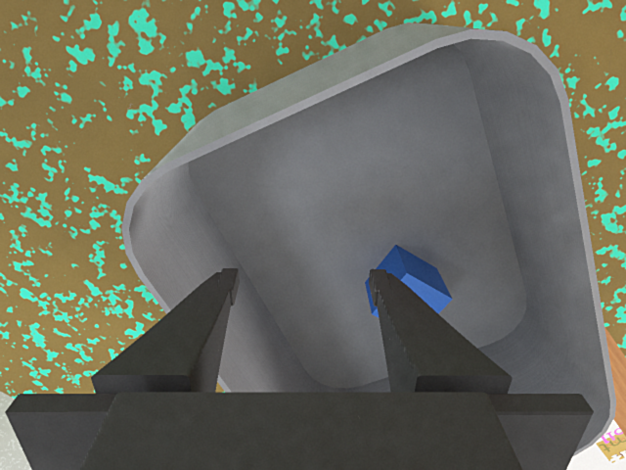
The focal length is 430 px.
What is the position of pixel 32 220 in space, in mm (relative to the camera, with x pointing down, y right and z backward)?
(-8, -165, -253)

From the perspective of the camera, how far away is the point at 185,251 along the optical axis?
0.20 metres

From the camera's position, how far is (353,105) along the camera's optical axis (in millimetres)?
221

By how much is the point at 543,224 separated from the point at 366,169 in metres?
0.09

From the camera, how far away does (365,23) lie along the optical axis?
20.7 centimetres

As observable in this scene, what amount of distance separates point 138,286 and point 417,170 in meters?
0.19

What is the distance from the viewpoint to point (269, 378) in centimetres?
24.1

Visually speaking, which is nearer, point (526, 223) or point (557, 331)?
point (526, 223)

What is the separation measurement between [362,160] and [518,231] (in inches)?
3.78

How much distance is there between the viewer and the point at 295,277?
0.885 ft

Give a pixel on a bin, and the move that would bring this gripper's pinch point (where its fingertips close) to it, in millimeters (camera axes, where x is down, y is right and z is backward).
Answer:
(376, 184), offset (-44, 39, -77)

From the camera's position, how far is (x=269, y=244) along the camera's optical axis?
258 mm

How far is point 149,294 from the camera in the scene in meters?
0.28

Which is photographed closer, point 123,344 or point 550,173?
point 550,173

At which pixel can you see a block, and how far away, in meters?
[415, 278], 0.233 meters

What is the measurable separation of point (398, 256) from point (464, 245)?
0.04 metres

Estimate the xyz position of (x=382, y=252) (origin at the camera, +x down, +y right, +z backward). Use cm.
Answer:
(1.0, 4.3, -26.2)

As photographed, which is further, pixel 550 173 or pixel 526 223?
pixel 526 223

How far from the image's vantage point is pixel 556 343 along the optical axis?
24.9cm
